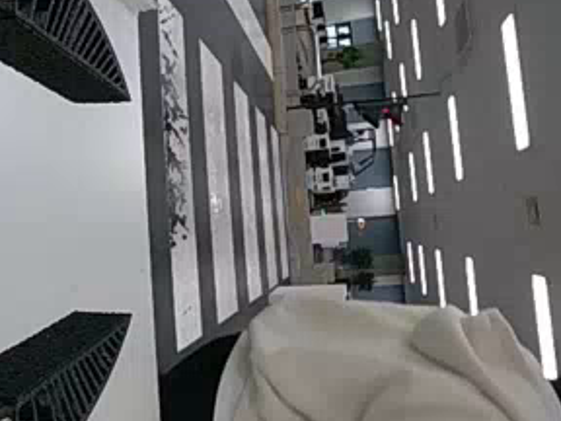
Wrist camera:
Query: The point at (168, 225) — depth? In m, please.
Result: 2.52 meters
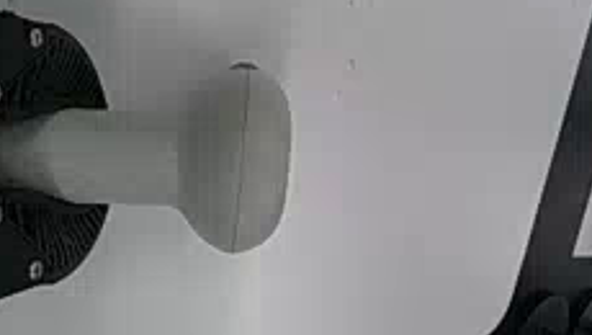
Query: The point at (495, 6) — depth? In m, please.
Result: 0.34 meters
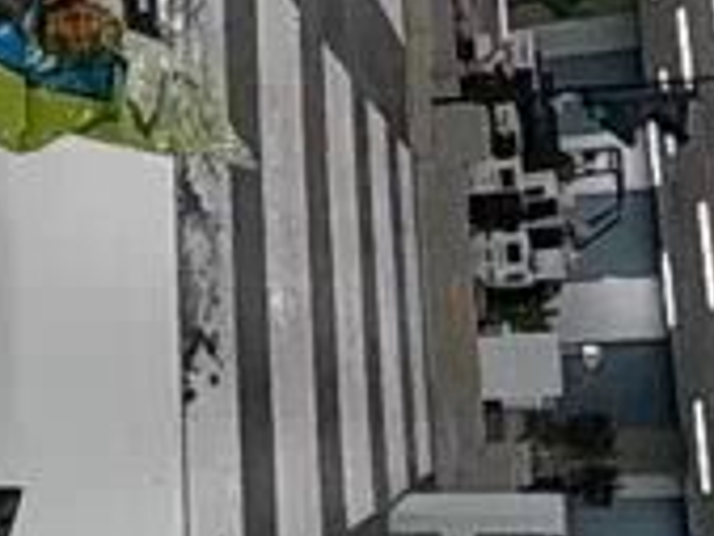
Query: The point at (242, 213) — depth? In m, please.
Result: 3.04 meters
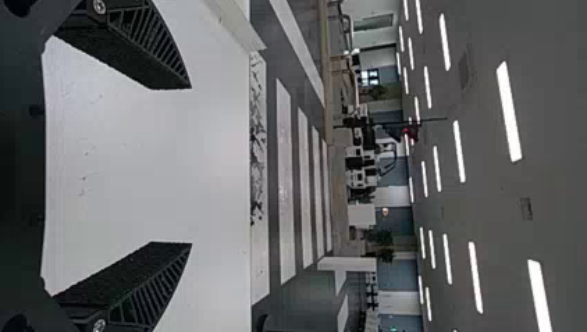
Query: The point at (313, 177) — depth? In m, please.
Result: 5.00 meters
